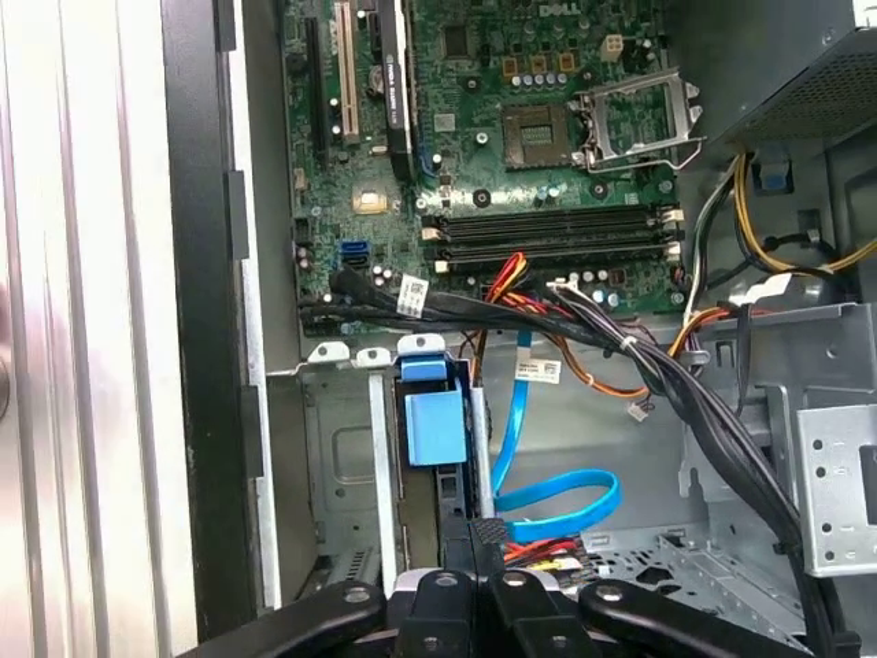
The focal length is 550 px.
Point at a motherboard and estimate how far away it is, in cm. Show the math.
Location: (452, 144)
Endpoints: (291, 157), (663, 157)
Size in pixels = 663 - 291 = 372 px
Actual size ≈ 23.4 cm
Distance from the camera = focal length * actual size / size in pixels = 550 * 23.4 / 372 = 34.6 cm
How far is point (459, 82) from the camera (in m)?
0.349
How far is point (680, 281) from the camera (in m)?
0.337
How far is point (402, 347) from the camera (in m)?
0.200
